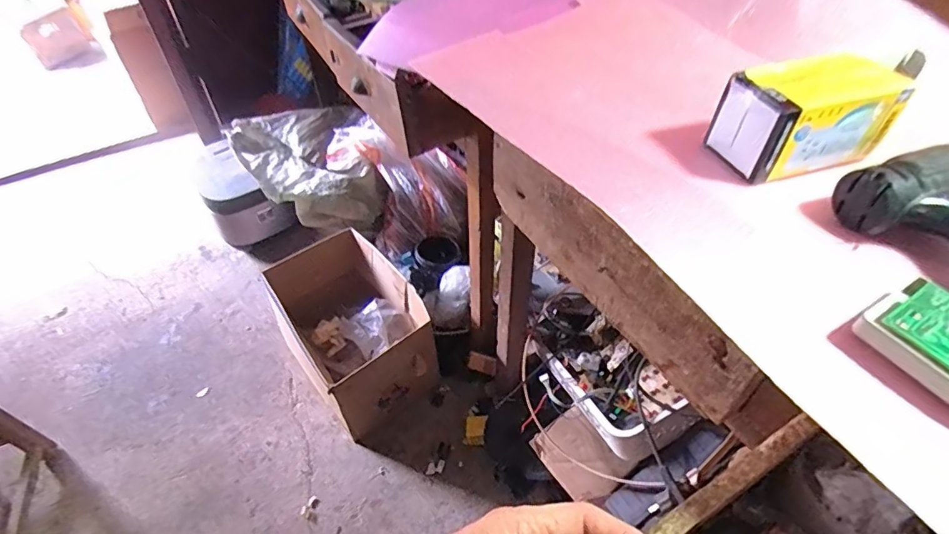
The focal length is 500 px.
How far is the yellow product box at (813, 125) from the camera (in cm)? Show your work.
Edge pixels: (705, 134), (914, 92)
Physical span ≈ 17.2 cm
Span in the image = √((914 − 705)² + (134 − 92)²) = 213 px
Distance from the camera = focal length × physical span ÷ span in the image = 500 × 17.2 ÷ 213 = 40.4 cm
